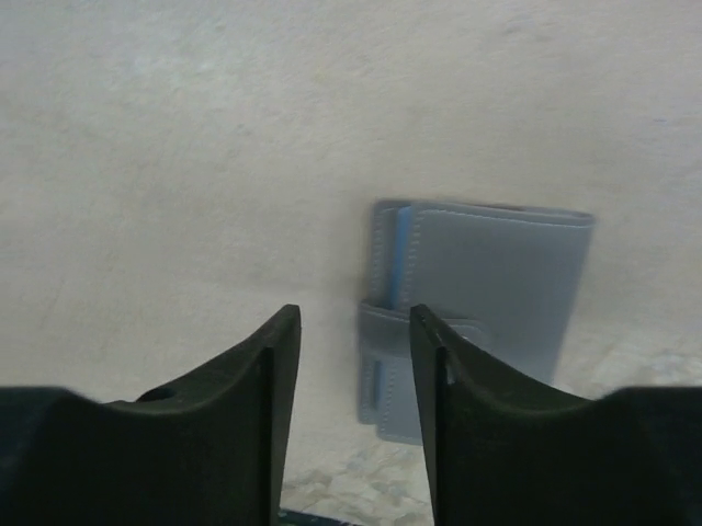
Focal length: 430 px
Input: I need the distance between the fingertips and the card holder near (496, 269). No need to be exact.
Output: 6 cm.
